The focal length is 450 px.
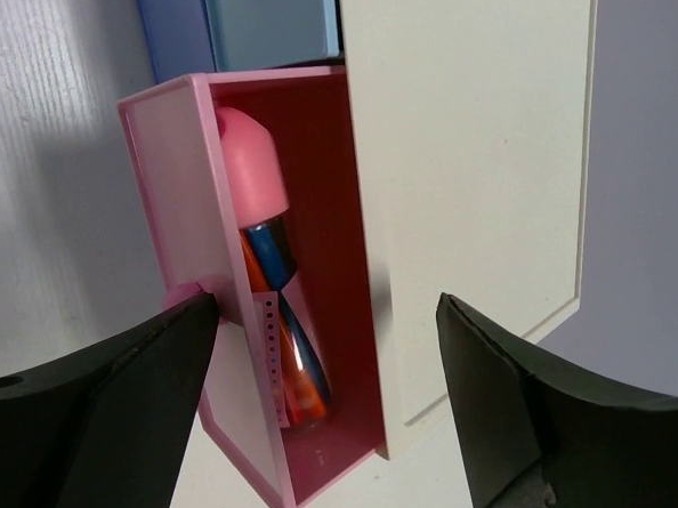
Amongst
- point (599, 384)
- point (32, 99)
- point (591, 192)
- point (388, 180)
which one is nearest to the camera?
point (599, 384)

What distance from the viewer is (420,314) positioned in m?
0.18

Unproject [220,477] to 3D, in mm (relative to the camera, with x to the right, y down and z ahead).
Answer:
(-86, 163, 324)

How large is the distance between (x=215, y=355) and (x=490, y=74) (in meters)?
0.15

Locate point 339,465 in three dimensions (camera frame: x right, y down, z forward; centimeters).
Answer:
(0.0, 8.1, 17.2)

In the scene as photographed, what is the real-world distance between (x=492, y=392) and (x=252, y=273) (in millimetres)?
82

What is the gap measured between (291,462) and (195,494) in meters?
0.19

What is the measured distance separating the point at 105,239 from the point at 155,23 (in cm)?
11.5

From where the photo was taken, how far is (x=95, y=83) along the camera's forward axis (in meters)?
0.23

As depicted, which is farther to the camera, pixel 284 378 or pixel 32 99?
pixel 32 99

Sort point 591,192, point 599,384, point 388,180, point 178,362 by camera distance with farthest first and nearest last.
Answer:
point 591,192 → point 388,180 → point 178,362 → point 599,384

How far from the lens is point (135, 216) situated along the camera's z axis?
254mm

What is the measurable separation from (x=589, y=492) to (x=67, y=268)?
0.25 metres

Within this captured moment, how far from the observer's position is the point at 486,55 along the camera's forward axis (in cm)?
17.5

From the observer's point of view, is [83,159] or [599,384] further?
[83,159]

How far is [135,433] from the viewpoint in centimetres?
9.2

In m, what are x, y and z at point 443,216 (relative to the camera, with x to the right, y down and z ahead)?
(0.041, -0.015, 0.176)

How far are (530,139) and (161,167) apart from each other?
6.32 inches

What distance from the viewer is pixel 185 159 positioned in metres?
0.13

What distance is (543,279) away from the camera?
24.1 centimetres

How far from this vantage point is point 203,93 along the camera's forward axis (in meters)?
0.11

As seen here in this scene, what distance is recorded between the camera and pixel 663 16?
0.35m

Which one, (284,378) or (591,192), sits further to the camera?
(591,192)
